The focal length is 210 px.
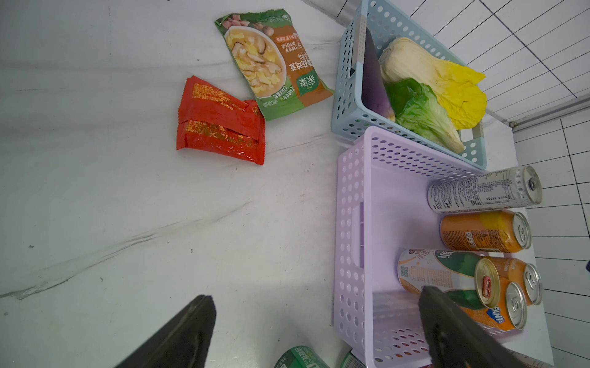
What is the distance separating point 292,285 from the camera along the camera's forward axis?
0.263m

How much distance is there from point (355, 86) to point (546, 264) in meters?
0.771

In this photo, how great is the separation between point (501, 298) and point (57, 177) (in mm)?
499

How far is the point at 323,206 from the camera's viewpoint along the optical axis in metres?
0.303

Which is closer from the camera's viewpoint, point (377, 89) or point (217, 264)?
point (217, 264)

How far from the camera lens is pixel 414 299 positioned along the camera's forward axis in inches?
13.88

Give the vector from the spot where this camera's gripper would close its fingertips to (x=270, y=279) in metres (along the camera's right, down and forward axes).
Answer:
(-0.039, 0.058, 0.157)

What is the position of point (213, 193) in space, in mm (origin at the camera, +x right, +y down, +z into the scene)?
(-103, 10, 240)

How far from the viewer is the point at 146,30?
9.42 inches

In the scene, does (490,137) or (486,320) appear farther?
(490,137)

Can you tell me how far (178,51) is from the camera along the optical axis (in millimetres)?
251

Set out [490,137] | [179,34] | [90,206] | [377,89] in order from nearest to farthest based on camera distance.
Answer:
[90,206]
[179,34]
[377,89]
[490,137]

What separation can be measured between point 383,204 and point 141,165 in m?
0.342

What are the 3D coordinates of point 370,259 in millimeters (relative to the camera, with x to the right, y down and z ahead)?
(74, 77, 225)

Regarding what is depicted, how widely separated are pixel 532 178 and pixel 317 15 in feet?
1.356

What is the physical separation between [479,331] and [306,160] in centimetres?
25.3

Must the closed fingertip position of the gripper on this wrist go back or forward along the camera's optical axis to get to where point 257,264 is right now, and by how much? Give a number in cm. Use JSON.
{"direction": "forward", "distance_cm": 15.4}

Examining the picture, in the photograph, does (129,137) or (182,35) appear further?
(182,35)

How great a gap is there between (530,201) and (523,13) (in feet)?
1.164

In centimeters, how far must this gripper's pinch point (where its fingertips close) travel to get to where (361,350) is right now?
16.3

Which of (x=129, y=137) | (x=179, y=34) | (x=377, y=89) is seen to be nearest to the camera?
(x=129, y=137)

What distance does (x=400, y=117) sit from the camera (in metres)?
0.321

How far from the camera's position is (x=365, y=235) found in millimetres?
229

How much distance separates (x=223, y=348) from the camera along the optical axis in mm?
218

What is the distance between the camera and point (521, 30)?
1.358 feet

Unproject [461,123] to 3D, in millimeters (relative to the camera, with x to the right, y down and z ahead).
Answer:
(295, -105, 383)

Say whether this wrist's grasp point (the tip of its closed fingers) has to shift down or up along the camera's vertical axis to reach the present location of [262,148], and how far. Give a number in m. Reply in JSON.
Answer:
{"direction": "up", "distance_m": 0.093}
